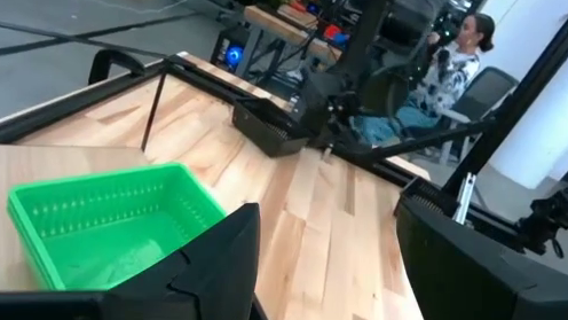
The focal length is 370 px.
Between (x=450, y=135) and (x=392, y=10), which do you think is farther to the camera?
(x=450, y=135)

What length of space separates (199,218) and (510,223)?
2.848 feet

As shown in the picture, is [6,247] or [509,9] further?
[509,9]

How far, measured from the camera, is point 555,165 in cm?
366.4

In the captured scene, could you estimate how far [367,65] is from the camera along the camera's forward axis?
56.3 cm

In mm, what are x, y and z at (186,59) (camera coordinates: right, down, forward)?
(-244, -252, 927)

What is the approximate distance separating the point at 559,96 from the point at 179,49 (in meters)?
3.587

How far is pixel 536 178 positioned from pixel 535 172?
0.064 meters

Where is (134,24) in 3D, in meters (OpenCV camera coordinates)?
(-1.316, -1.191, 3.265)

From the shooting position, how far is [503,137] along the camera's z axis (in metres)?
0.778

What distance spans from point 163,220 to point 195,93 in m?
0.491

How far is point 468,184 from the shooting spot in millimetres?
823

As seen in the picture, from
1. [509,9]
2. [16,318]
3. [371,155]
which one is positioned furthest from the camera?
[509,9]

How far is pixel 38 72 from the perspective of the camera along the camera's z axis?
6.959 feet

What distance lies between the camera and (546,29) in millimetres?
3325

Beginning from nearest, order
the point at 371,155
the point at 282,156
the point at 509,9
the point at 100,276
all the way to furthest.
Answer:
the point at 100,276
the point at 282,156
the point at 371,155
the point at 509,9

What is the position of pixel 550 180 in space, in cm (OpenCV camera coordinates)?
(282.1, 22.0, 382.7)

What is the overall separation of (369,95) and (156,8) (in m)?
3.949

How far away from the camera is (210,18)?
4365 millimetres

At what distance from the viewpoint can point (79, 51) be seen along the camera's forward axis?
253.5 centimetres

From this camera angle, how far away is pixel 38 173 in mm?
395

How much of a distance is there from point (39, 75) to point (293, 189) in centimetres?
207.4

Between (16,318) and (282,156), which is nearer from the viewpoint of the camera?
(16,318)
